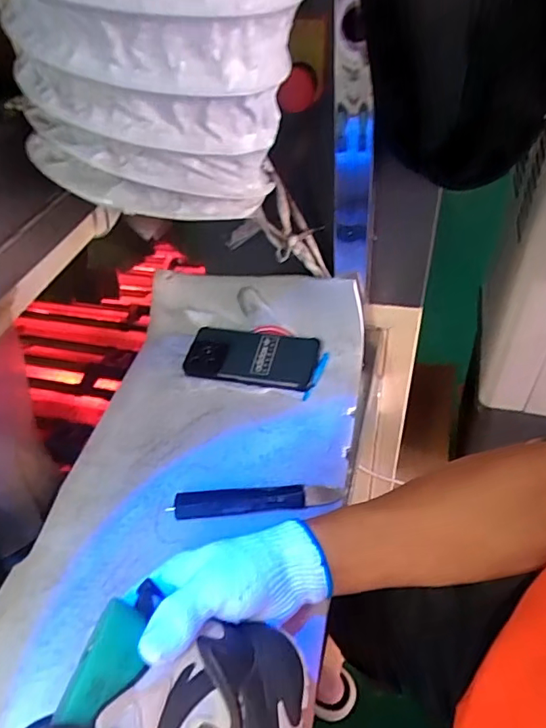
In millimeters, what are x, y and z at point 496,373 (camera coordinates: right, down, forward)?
(365, 16, 832)

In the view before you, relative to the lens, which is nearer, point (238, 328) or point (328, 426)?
point (328, 426)

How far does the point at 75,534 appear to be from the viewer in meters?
0.500

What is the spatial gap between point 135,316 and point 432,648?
61.2cm

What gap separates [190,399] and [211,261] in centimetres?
19.2

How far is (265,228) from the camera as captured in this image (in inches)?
20.82

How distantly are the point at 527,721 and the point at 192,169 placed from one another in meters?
0.457

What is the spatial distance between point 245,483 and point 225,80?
0.370 metres

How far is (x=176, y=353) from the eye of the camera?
2.186ft

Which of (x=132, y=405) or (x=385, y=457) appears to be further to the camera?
(x=385, y=457)

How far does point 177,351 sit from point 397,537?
0.385m

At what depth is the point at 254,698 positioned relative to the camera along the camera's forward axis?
1.072 ft

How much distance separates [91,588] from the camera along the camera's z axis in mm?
467

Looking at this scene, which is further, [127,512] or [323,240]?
[323,240]

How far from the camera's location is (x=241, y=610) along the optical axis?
14.15 inches

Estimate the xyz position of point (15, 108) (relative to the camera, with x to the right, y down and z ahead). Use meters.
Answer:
(-0.217, -0.215, 0.426)

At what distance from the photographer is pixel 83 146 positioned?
37.9 centimetres

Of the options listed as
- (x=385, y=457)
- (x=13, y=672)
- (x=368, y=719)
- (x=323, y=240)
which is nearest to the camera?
(x=13, y=672)

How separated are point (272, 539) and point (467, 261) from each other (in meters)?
0.821

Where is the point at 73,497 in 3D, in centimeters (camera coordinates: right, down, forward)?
(-21.0, 14.0, 52.9)

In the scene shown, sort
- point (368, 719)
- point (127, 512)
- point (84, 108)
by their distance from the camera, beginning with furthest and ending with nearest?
1. point (368, 719)
2. point (127, 512)
3. point (84, 108)

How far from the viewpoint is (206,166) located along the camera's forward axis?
0.397 meters

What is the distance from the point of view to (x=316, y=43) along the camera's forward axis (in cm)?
48.7
